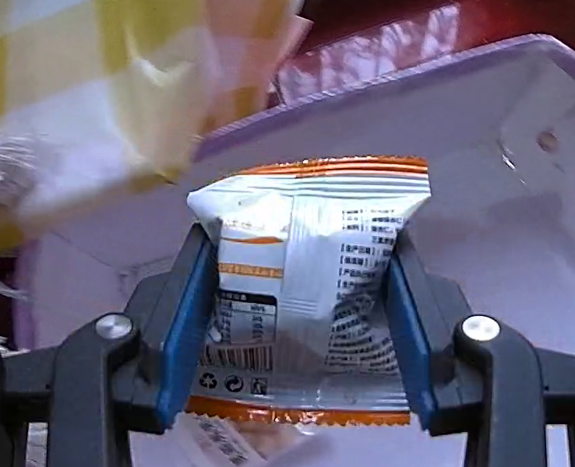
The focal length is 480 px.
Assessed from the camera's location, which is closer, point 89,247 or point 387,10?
point 89,247

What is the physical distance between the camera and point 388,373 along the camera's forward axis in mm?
118

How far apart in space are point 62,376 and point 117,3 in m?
0.185

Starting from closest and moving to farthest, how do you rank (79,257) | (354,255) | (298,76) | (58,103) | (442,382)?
(442,382), (354,255), (58,103), (79,257), (298,76)

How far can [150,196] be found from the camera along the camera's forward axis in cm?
22.1

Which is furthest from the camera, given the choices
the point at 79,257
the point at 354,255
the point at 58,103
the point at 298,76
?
the point at 298,76

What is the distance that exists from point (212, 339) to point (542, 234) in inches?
10.08

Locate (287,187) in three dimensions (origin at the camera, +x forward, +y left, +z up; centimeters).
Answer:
(11.8, 0.0, 1.1)

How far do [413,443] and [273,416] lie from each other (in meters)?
0.171

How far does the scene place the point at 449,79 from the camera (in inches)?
8.37

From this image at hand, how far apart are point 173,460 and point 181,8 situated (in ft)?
0.785

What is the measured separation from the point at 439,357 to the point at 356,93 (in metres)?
0.150

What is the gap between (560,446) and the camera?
242 millimetres

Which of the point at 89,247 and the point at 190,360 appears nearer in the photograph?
the point at 190,360

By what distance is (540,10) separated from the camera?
946mm

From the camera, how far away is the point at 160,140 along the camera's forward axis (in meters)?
0.180

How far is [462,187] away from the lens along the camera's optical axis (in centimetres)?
29.6

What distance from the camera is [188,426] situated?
10.04 inches

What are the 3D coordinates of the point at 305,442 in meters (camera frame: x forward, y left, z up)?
(0.253, -0.009, -0.119)

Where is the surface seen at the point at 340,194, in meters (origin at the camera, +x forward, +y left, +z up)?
(0.116, -0.013, 0.009)

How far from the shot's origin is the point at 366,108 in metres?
0.213

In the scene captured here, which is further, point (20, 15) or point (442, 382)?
point (20, 15)
